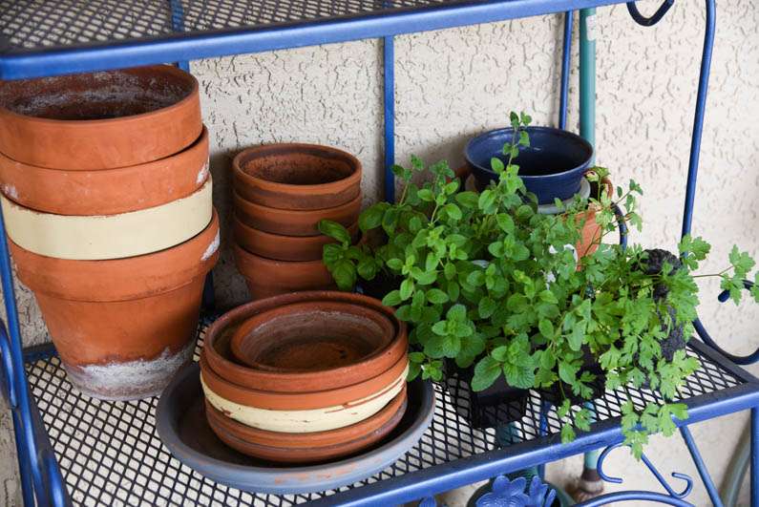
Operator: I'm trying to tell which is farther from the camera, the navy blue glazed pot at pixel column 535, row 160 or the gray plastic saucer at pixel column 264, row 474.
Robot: the navy blue glazed pot
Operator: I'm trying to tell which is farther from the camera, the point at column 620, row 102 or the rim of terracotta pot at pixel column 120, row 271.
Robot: the point at column 620, row 102
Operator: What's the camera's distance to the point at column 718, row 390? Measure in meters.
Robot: 1.541 m
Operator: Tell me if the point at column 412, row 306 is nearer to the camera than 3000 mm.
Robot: yes
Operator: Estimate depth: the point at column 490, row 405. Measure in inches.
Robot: 57.8 in
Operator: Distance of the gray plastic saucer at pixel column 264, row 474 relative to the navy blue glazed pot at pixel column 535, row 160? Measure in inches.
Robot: 22.0 in
